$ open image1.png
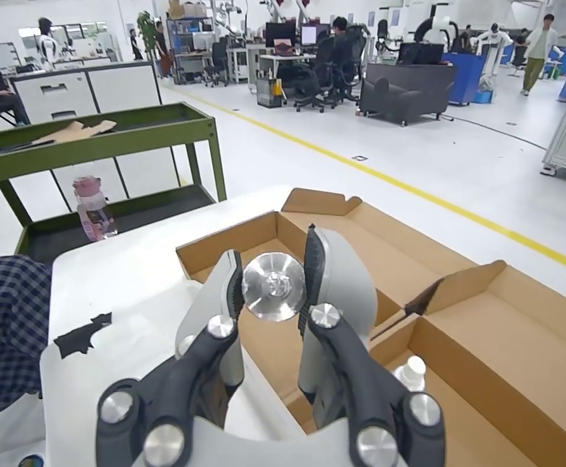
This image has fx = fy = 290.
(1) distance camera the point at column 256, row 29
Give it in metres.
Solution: 5.50 meters
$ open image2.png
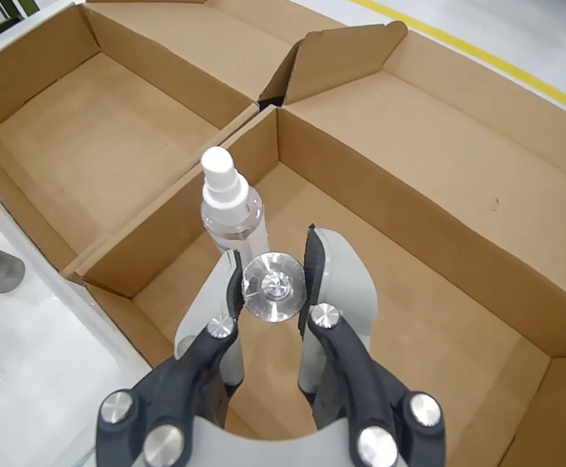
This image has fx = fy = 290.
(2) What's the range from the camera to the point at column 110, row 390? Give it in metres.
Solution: 0.22 meters
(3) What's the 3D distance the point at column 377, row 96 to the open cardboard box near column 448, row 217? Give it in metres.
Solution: 0.17 meters
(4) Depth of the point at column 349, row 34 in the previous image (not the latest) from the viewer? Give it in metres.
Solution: 3.67 meters
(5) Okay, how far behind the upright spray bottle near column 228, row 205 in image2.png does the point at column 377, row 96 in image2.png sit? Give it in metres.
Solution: 0.15 meters
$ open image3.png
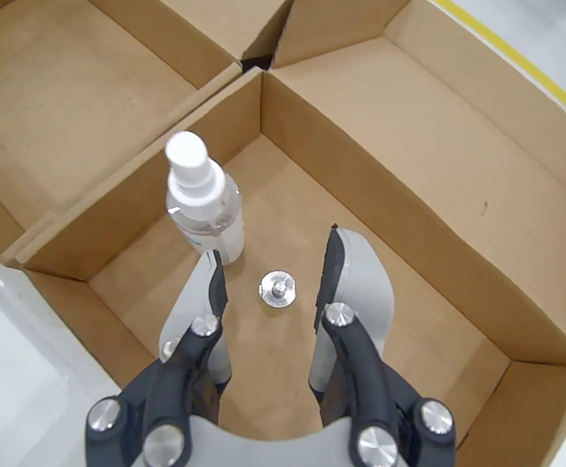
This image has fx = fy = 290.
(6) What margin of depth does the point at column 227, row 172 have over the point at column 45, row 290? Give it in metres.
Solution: 0.10 meters
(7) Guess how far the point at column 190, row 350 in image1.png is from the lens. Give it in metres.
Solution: 0.08 meters
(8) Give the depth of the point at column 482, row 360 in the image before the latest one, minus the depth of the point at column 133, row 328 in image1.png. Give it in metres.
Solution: -0.14 meters
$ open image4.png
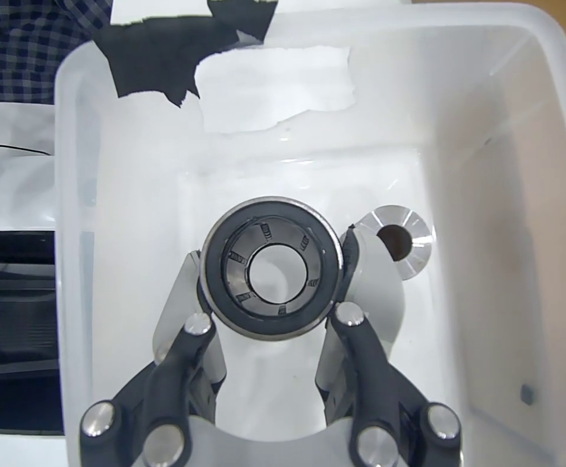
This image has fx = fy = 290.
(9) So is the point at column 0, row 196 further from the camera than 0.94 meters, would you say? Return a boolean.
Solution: False
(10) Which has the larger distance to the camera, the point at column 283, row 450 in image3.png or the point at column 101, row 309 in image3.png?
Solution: The point at column 101, row 309 in image3.png
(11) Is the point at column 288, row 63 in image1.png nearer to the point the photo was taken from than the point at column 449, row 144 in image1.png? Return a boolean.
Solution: False
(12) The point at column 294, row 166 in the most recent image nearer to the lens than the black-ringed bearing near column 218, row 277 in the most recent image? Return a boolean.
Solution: False
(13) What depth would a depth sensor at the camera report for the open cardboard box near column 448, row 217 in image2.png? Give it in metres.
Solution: 0.21 meters
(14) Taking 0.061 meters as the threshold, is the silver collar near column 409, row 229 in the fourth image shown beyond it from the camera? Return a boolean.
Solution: True
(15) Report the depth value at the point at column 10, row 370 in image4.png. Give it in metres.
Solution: 0.45 meters
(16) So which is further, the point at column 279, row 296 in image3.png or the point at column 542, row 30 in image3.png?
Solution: The point at column 542, row 30 in image3.png
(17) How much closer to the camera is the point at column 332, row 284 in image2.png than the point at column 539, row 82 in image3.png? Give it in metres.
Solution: 1.12 meters
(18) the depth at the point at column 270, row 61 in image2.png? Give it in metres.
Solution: 0.34 meters
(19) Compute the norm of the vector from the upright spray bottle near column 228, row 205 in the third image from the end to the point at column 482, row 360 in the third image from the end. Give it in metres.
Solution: 0.24 meters
